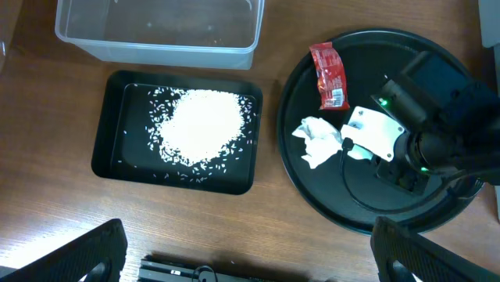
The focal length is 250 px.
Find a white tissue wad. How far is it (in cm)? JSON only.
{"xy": [322, 136], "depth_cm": 42.5}
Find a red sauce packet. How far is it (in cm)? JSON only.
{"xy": [332, 84], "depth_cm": 43.2}
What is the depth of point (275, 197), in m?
0.437
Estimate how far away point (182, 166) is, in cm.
44.8
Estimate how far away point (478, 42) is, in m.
0.468
